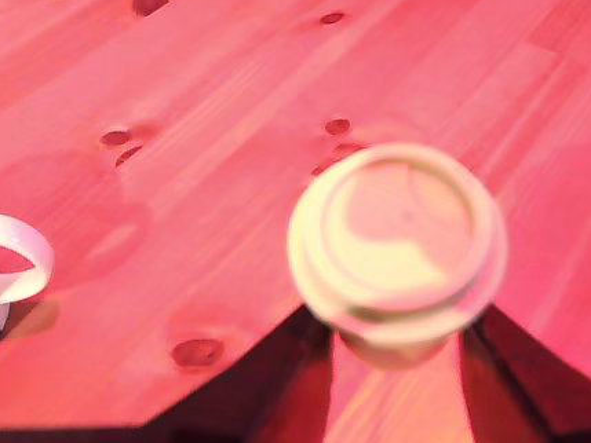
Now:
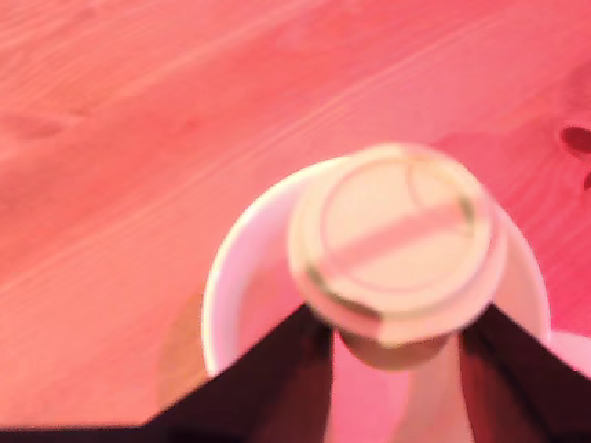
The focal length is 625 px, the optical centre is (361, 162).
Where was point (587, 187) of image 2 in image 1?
[117, 165]
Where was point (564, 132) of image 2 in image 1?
[103, 137]
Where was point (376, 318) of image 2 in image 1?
moved
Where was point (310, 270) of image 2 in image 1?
moved
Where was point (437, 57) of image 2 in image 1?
[9, 117]
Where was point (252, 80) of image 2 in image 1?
out of view
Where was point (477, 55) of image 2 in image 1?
[41, 108]
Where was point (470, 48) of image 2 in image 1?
[36, 105]
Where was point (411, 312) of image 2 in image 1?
moved
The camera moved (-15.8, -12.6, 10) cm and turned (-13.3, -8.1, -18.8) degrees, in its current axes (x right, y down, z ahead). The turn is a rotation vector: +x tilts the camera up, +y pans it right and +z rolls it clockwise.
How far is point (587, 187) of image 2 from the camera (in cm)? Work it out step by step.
Same point in image 1: (117, 165)
Lens distortion: small
With the camera's turn undone = (117, 165) rotated by (13.3, 8.1, 18.8) degrees = (241, -43)
Parallax in x = 241 - 587 = -346 px
Pixels from centre = 241 - 361 = -120 px
Depth = (focal length * move right - pixels from centre * move ahead) / parallax = (625 * (-15.8) - (-120) * 10) / (-346) = (-9875 - (-1200)) / (-346) = -8675 / (-346) = 25.1 cm
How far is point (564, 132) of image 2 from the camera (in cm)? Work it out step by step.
Same point in image 1: (103, 137)
Lens distortion: small
With the camera's turn undone = (103, 137) rotated by (13.3, 8.1, 18.8) degrees = (235, -75)
Parallax in x = 235 - 564 = -329 px
Pixels from centre = 235 - 361 = -126 px
Depth = (focal length * move right - pixels from centre * move ahead) / parallax = (625 * (-15.8) - (-126) * 10) / (-329) = (-9875 - (-1260)) / (-329) = -8615 / (-329) = 26.2 cm
